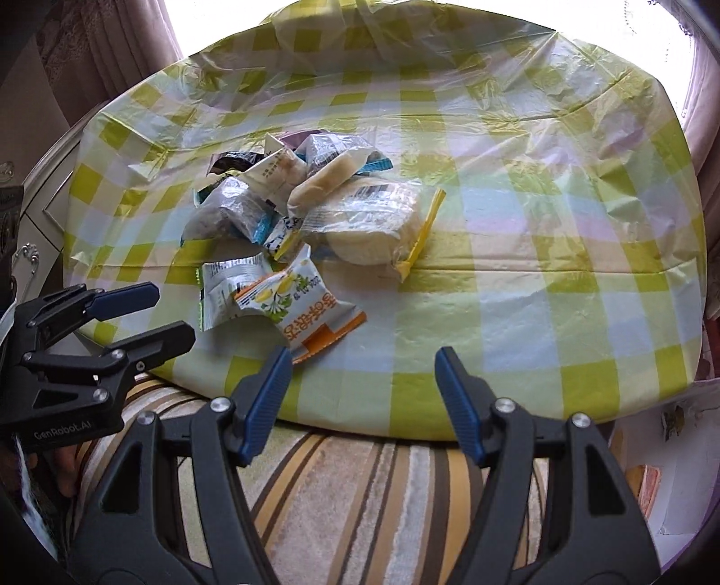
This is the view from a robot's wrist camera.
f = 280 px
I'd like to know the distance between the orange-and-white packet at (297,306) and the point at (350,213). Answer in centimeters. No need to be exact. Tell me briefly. Looks like 7 centimetres.
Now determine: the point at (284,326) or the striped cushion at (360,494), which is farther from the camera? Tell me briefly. The point at (284,326) is the more distant one.
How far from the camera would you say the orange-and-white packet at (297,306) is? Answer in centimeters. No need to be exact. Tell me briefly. Estimated at 16 centimetres.
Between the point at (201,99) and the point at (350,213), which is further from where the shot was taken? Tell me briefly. It's the point at (201,99).
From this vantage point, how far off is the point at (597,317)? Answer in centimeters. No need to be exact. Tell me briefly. Approximately 15 centimetres.
